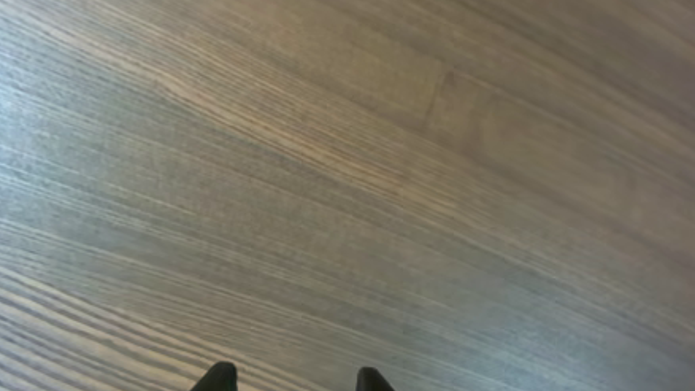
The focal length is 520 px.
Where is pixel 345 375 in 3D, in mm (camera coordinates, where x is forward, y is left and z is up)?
(312, 2, -110)

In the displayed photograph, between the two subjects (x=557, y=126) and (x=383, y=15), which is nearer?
(x=383, y=15)

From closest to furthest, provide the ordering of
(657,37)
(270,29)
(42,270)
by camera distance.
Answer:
(42,270)
(270,29)
(657,37)

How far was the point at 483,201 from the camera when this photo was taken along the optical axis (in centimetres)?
35.5

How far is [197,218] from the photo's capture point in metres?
0.29

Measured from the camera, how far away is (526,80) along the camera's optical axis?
376mm

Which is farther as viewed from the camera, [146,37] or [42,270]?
[146,37]

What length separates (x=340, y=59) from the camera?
330 millimetres

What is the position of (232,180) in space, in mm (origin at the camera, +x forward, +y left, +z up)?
(300, 68, 9)

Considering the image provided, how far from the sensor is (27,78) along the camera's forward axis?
0.877ft

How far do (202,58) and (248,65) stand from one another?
0.03m

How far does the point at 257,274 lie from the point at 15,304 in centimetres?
13.1

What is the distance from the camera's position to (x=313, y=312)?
1.014 feet

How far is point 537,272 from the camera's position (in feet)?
1.20

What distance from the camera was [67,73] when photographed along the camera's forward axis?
0.27m

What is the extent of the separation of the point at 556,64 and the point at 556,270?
0.15 metres

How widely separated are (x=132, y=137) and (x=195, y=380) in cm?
14.2

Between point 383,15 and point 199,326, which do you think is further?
point 383,15

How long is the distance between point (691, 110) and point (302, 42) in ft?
1.03

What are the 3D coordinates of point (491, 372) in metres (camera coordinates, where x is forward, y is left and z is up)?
(0.346, -0.094, -0.117)

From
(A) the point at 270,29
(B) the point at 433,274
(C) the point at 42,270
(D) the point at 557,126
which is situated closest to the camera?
(C) the point at 42,270

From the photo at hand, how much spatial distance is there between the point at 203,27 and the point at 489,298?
0.25 metres

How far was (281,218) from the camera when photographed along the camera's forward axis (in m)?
0.31
